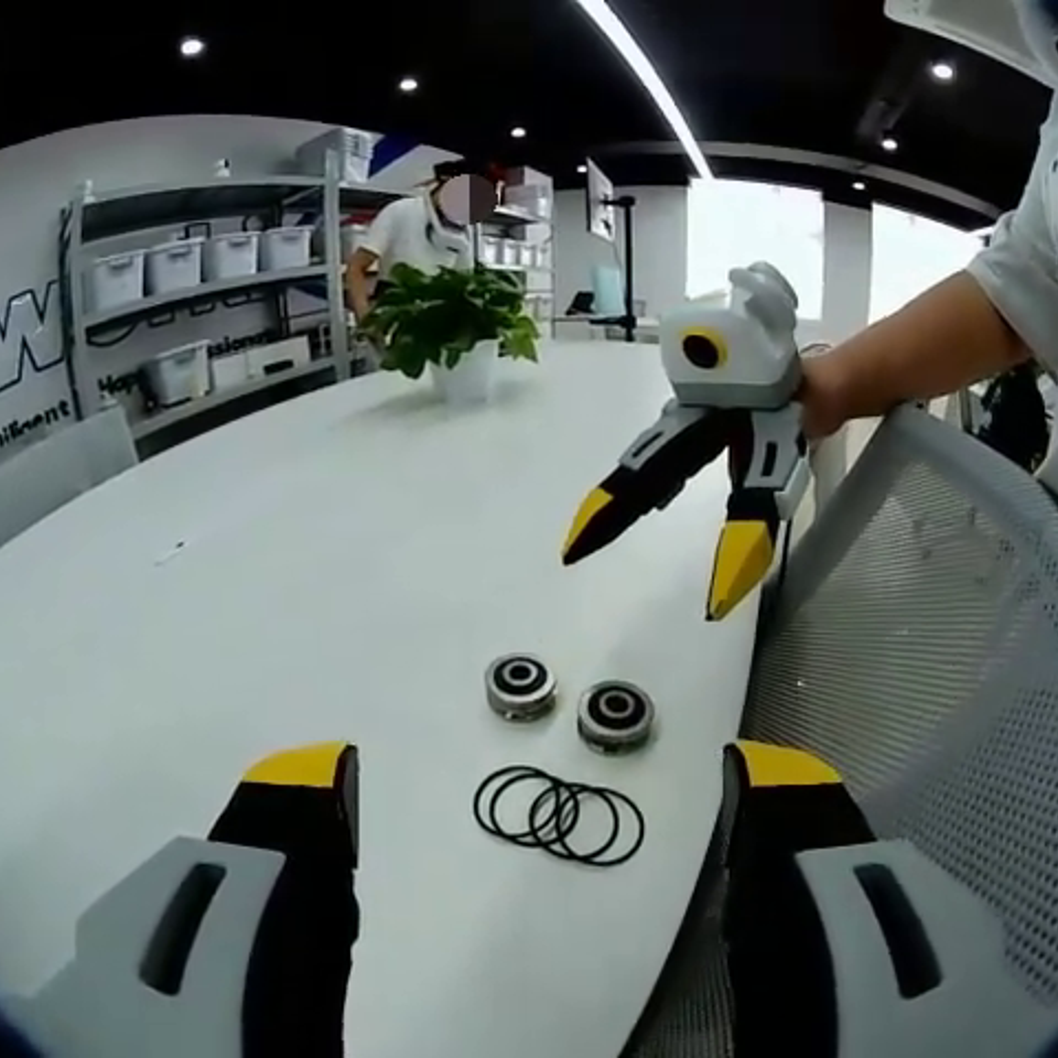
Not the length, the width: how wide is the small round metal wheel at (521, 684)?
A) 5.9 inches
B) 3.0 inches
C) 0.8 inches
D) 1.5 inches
D)
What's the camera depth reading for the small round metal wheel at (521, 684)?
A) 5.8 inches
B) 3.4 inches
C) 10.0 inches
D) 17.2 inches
C)
